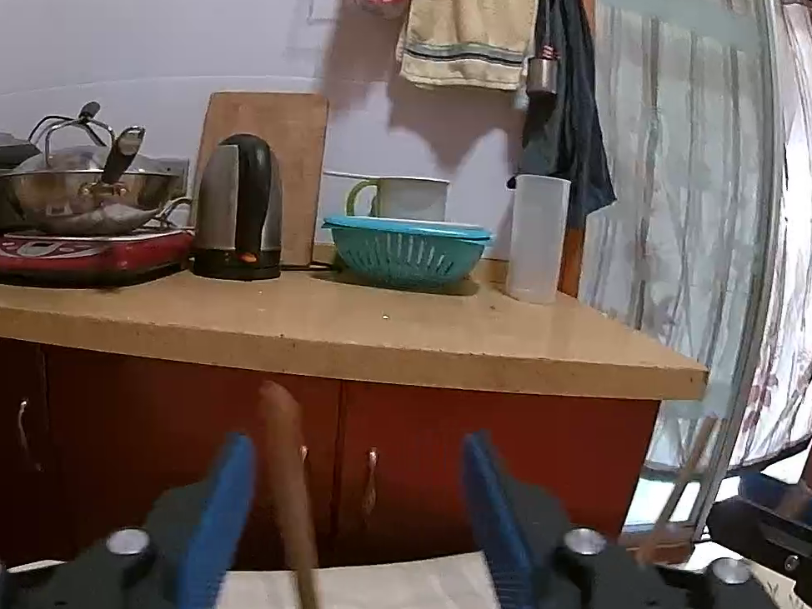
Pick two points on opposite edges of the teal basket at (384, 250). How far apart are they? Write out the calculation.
Real size ~ 23.0 cm
Opposite edges: (335, 248), (477, 260)
Apparent size = sqrt((477 - 335)**2 + (260 - 248)**2) = 143 px
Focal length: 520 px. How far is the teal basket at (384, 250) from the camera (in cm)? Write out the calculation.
Depth = focal length * real size / apparent size = 520 * 23.0 / 143 = 83.6 cm
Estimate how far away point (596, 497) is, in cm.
54.4
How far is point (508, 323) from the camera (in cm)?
64.1
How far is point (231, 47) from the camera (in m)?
0.97
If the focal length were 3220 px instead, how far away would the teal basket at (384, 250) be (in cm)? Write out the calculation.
Depth = focal length * real size / apparent size = 3220 * 23.0 / 143 = 517.9 cm
